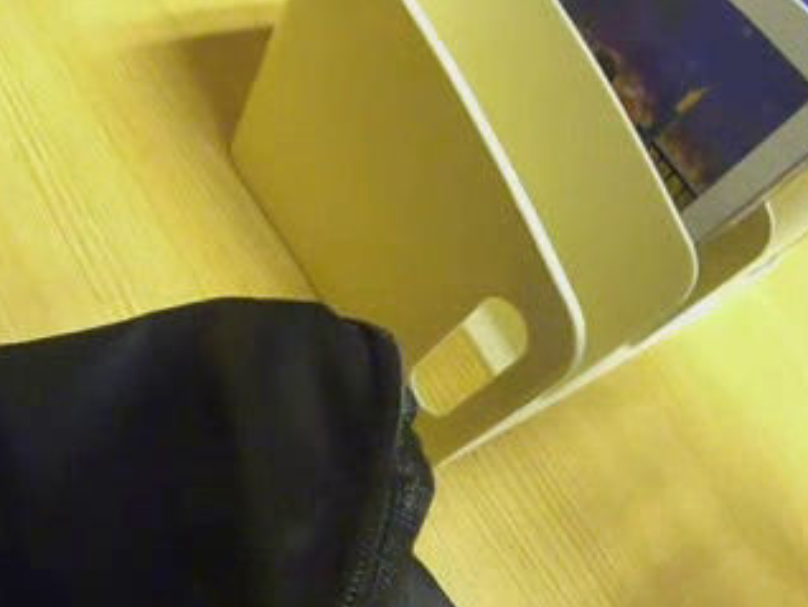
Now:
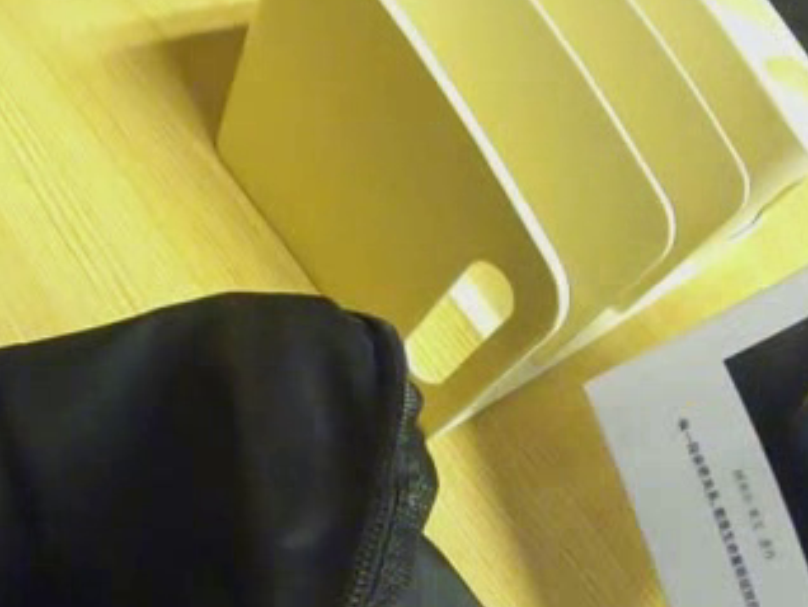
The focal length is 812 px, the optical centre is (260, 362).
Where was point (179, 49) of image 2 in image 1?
[198, 47]
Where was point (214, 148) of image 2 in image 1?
[227, 152]
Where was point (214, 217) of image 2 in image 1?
[221, 222]
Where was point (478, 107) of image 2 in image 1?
[502, 128]
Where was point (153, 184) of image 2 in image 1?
[162, 185]
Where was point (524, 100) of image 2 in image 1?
[550, 123]
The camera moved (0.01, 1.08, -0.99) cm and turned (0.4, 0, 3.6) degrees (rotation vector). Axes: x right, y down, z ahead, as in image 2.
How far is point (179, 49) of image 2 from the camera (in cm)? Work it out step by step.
Same point in image 1: (198, 47)
Lens distortion: too large to triangulate
Depth by eye ≈ 46.4 cm
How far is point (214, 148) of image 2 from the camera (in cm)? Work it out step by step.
Same point in image 1: (227, 152)
Lens distortion: too large to triangulate
Depth by eye ≈ 43.1 cm
